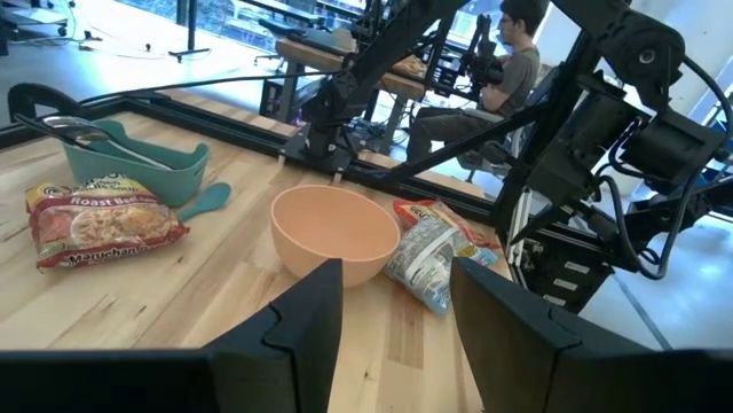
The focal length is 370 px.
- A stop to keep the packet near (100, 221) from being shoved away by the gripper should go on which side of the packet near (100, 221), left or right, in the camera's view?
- Left
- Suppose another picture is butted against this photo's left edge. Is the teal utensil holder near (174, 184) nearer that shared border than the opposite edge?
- Yes
